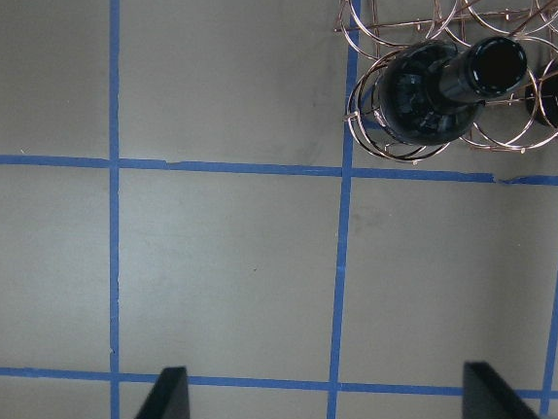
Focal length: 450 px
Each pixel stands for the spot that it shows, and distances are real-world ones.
dist the point at x=188, y=265 to the point at x=19, y=83 ... 0.257 m
the point at x=530, y=80 to the point at x=298, y=318 straight line ... 0.345 m
camera range to the point at x=312, y=296 ... 0.490 m
depth at the point at x=188, y=265 ... 0.490 m
lens-to-point at x=368, y=411 distance ... 0.505 m
the point at x=298, y=318 observed depth ... 0.494 m
